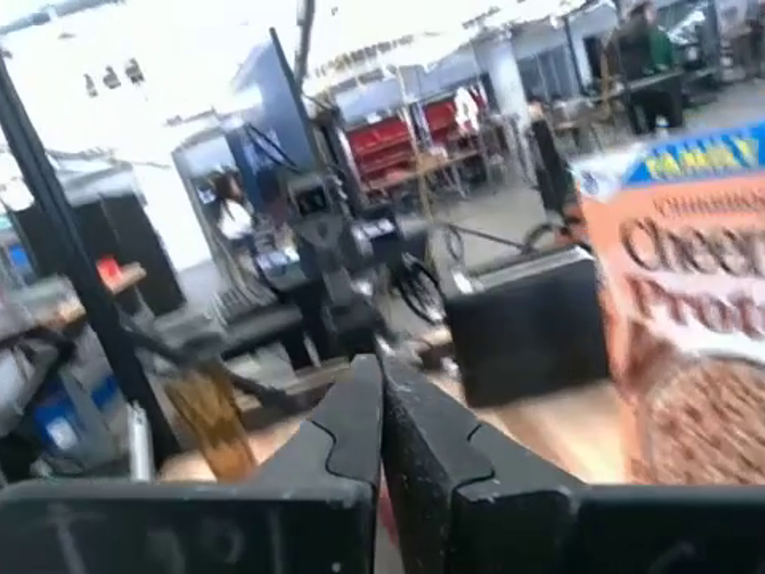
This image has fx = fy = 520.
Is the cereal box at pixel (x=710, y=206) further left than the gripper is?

no

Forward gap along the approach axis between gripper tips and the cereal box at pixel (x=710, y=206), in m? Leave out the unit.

0.25

